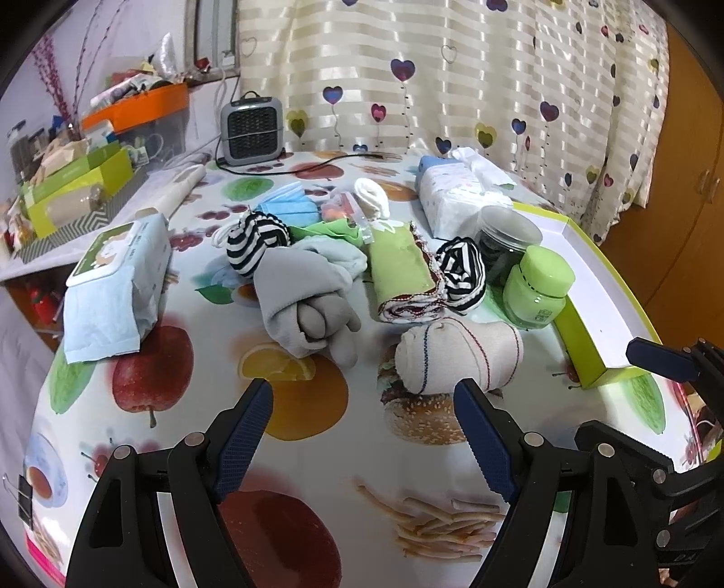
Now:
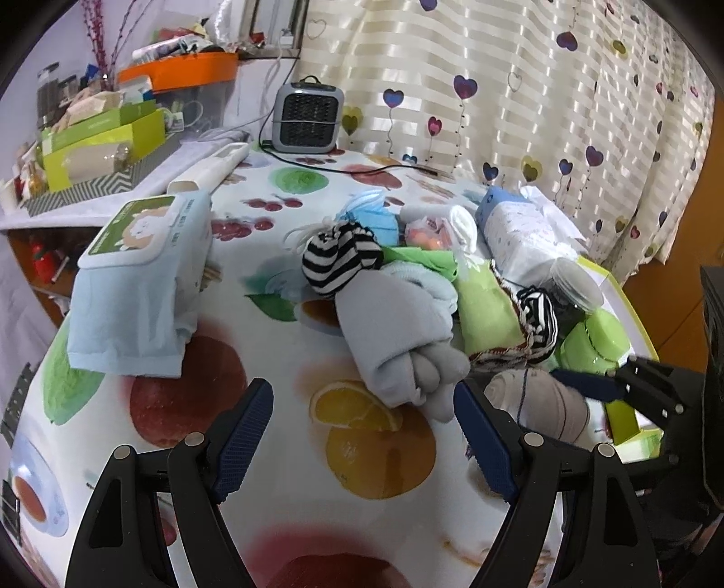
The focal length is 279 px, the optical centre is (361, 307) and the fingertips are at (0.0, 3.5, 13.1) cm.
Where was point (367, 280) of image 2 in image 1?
[270, 255]
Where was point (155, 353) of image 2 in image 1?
[122, 337]
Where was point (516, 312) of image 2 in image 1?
[426, 261]
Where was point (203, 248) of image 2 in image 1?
[160, 259]
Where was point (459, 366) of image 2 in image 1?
[338, 309]
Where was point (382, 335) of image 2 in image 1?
[274, 294]
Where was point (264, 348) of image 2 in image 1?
[208, 327]
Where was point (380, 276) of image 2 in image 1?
[280, 249]
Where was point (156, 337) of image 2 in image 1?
[121, 325]
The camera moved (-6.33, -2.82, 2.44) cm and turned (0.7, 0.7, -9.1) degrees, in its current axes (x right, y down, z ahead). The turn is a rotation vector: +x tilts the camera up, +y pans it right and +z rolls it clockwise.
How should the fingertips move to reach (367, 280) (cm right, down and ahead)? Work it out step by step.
Match in image 1: (270, 255)
Lens distortion: small
Corrected for the turn = (270, 255) rotated by (-0.7, -0.7, 9.1) degrees = (276, 244)
Shift in x = 276 - 367 = -91 px
Pixels from centre = 276 - 361 = -85 px
Depth = (focal length × move right - pixels from centre × move ahead) / shift = (279 × (-6.33) - (-85) × 2.44) / (-91) = (-1766.07 - (-207.4)) / (-91) = -1558.67 / (-91) = 17.1 cm
Right of the camera = (x - centre x) × depth / focal length = (367 - 361) × 17.1 / 279 = 0.4 cm
Down from the camera = (y - centre y) × depth / focal length = (280 - 307) × 17.1 / 279 = -1.7 cm
From the fingertips = (right, down, depth) - fingertips = (0.4, -1.7, 17.1) - (0.0, 3.5, 13.1) = (0.4, -5.2, 4.0) cm
If I closed now, would that point be between the fingertips? no
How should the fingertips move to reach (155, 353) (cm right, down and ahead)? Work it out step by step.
Match in image 1: (122, 337)
Lens distortion: too large to triangulate
Estimated depth ≈ 11.5 cm
Right of the camera ≈ -10.7 cm
Down from the camera ≈ 2.4 cm
From the fingertips = (right, down, depth) - fingertips = (-10.7, 2.4, 11.5) - (0.0, 3.5, 13.1) = (-10.7, -1.1, -1.6) cm
If I closed now, would that point be between the fingertips? no
